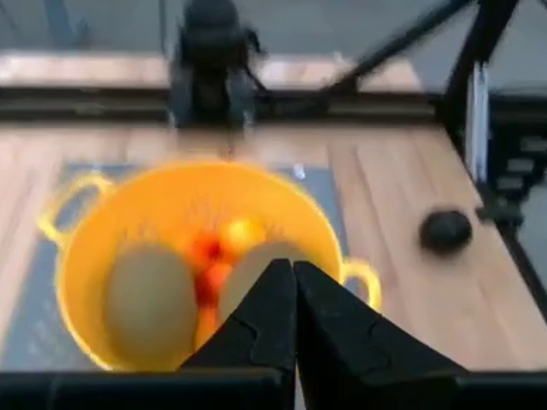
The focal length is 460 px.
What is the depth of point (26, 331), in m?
0.31
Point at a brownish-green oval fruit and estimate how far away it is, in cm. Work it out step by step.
Pixel: (152, 306)
Opposite edges: (106, 307), (196, 307)
Size in the image = 196 - 106 = 90 px
Actual size ≈ 4.8 cm
Distance from the camera = focal length · actual size / size in the image = 460 · 4.8 / 90 = 24.5 cm
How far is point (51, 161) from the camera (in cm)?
60.5
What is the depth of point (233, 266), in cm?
28.3
